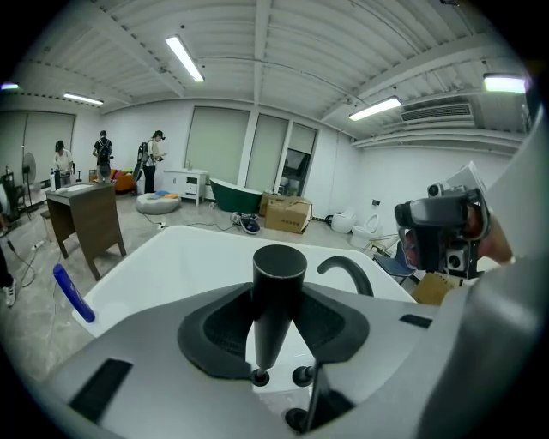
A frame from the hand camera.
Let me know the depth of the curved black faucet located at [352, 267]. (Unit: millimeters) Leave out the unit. 205
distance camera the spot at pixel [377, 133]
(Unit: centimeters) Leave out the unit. 242.2
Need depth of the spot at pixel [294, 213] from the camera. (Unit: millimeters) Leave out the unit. 2413
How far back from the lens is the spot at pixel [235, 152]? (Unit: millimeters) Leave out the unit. 3062
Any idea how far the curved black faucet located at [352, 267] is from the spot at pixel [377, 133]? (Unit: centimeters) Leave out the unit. 421.8
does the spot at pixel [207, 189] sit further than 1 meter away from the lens Yes.
